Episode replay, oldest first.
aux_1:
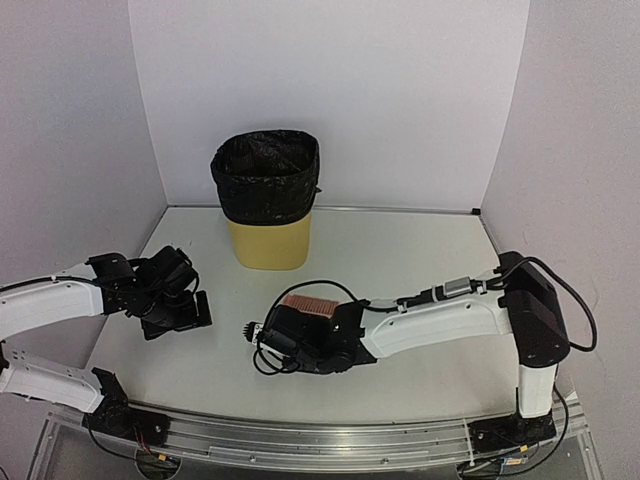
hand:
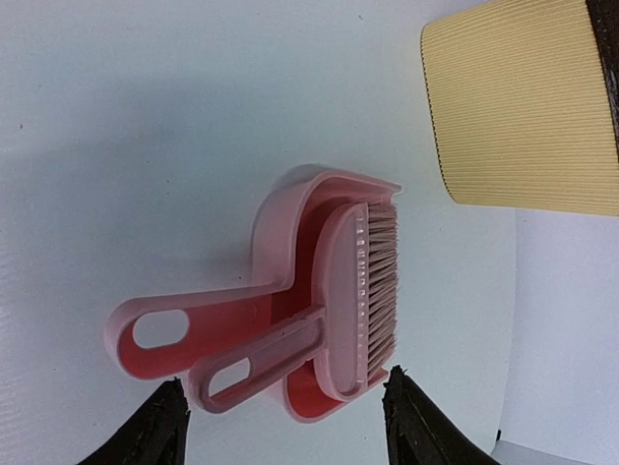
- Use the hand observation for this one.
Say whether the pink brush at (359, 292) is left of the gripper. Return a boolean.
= false
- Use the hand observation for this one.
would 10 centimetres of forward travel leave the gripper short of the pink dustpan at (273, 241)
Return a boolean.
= false
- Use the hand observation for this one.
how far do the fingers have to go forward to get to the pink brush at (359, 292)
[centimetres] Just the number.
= 9.2
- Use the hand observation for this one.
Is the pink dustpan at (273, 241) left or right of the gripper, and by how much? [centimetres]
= left: 0.4
